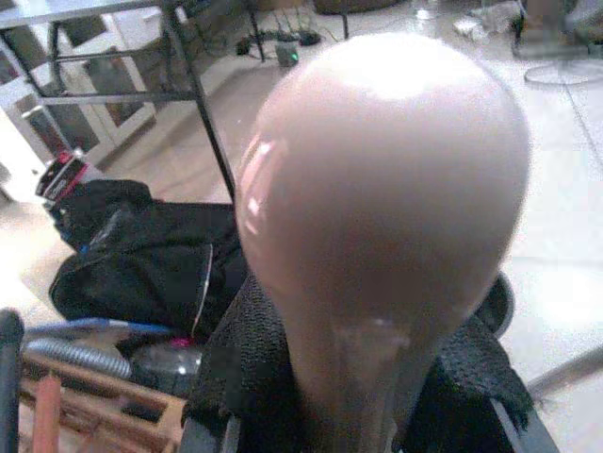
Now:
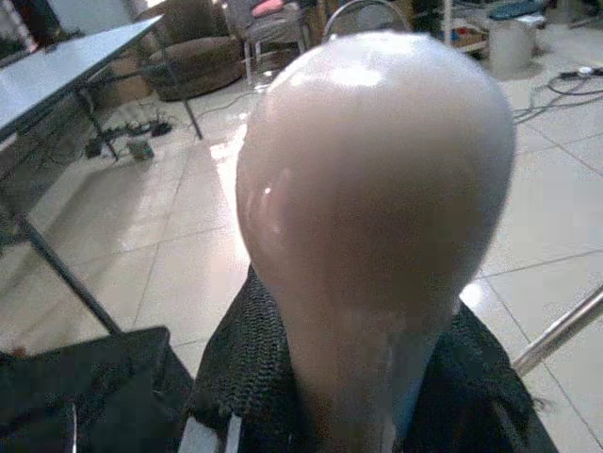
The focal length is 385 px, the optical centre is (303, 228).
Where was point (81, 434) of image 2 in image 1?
[214, 269]
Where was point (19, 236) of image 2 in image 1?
[188, 94]
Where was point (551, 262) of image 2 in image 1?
out of view
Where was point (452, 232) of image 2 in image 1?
on the gripper
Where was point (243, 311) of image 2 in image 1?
on the gripper
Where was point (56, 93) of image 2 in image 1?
out of view
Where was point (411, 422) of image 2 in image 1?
on the gripper
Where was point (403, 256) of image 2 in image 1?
on the gripper
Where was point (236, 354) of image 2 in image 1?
on the gripper
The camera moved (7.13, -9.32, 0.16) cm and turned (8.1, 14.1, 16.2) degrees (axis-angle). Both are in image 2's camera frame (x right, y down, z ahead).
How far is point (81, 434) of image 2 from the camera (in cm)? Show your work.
In image 1: (214, 269)
Lens distortion: small
Without the rotation = (214, 269) rotated by (-8.1, -14.1, -16.2) degrees = (128, 372)
Disparity in y = 372 − 434 = -62 px
Pixels from centre = 372 − 228 = 144 px
Depth = (focal length × move down − pixels from centre × move ahead) ÷ disparity = (385 × (-9.32) − 144 × 0.16) ÷ (-62) = (-3588.2 − 23.04) ÷ (-62) = -3611.24 ÷ (-62) = 58.2 cm
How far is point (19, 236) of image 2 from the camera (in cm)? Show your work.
In image 1: (188, 94)
Lens distortion: small
Without the rotation = (188, 94) rotated by (-8.1, -14.1, -16.2) degrees = (52, 194)
Disparity in y = 194 − 236 = -42 px
Pixels from centre = 194 − 228 = -34 px
Depth = (focal length × move down − pixels from centre × move ahead) ÷ disparity = (385 × (-9.32) − (-34) × 0.16) ÷ (-42) = (-3588.2 − (-5.44)) ÷ (-42) = -3582.76 ÷ (-42) = 85.3 cm
